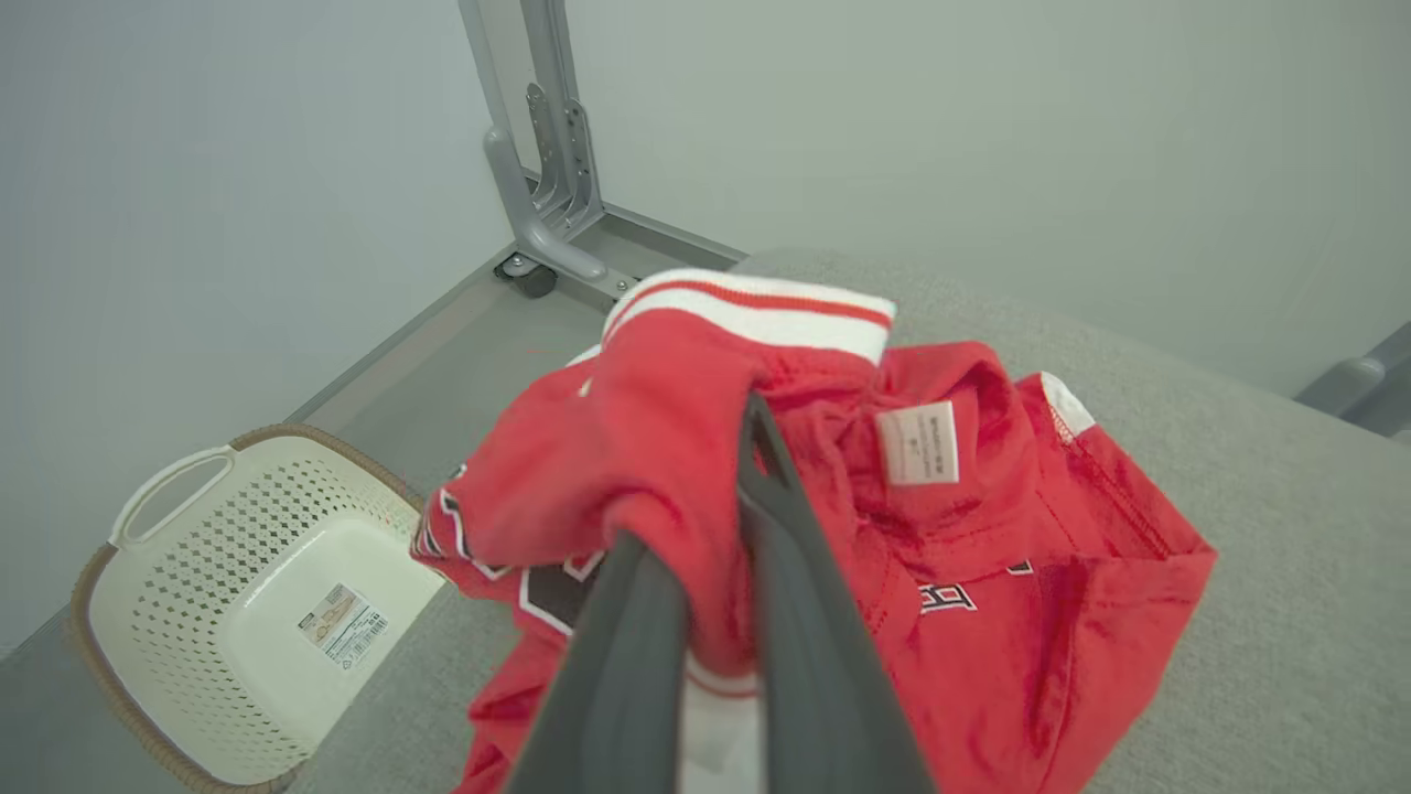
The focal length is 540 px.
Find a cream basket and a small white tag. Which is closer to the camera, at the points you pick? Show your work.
Cream basket: pixel (164, 619), depth ~ 47.2 cm
Small white tag: pixel (917, 440), depth ~ 19.4 cm
Depths: 19.4 < 47.2
Closer: small white tag
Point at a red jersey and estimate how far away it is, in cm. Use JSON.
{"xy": [991, 572], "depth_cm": 20.4}
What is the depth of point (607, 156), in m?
0.836
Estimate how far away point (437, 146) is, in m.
0.646
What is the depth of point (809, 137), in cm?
63.9
